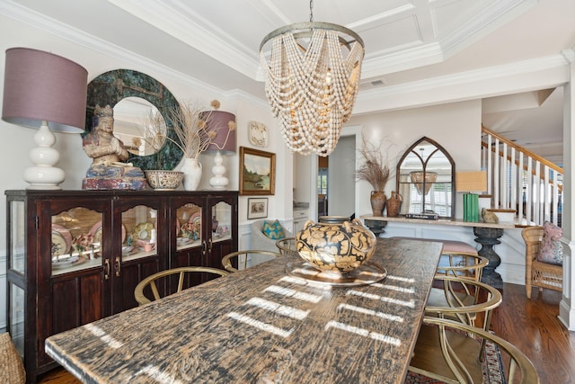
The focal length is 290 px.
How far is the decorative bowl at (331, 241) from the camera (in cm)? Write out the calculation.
Edges: (295, 245), (376, 245)
Actual size: about 38.2 cm
Size in the image = 376 - 295 = 81 px
Distance from the camera = focal length * actual size / size in the image = 290 * 38.2 / 81 = 136.8 cm
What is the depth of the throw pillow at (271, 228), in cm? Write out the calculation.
Edges: (261, 230), (284, 230)
Actual size: about 29.9 cm
Size in the image = 284 - 261 = 23 px
Distance from the camera = focal length * actual size / size in the image = 290 * 29.9 / 23 = 377.0 cm
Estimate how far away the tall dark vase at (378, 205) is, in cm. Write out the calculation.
Edges: (378, 191), (378, 216)
Actual size: about 38.8 cm
Size in the image = 216 - 191 = 25 px
Distance from the camera = focal length * actual size / size in the image = 290 * 38.8 / 25 = 450.1 cm
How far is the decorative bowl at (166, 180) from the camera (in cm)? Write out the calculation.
Edges: (145, 177), (184, 177)
Actual size: about 32.9 cm
Size in the image = 184 - 145 = 39 px
Distance from the camera = focal length * actual size / size in the image = 290 * 32.9 / 39 = 244.6 cm
